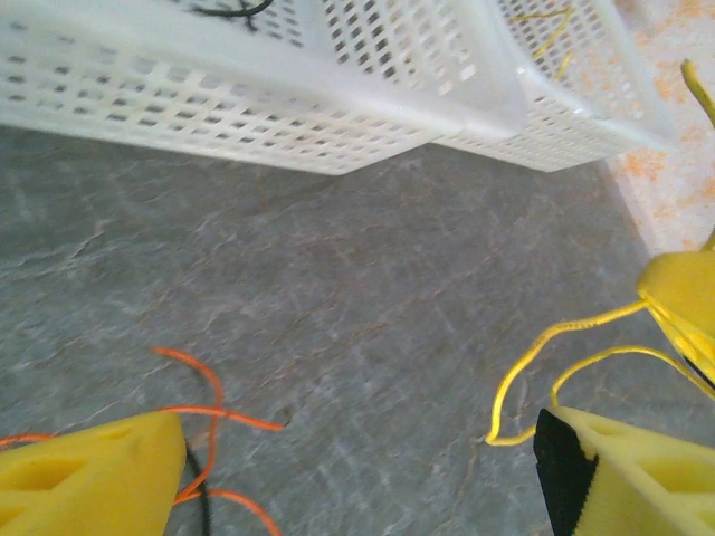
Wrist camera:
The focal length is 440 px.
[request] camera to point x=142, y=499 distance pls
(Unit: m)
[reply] 0.079 m
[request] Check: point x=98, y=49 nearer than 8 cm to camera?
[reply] no
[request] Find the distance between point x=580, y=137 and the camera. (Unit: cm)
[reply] 31.7 cm
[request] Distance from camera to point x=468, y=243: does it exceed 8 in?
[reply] yes
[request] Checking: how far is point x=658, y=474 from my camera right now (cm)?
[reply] 7.0 cm
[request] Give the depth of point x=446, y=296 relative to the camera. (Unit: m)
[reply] 0.290 m
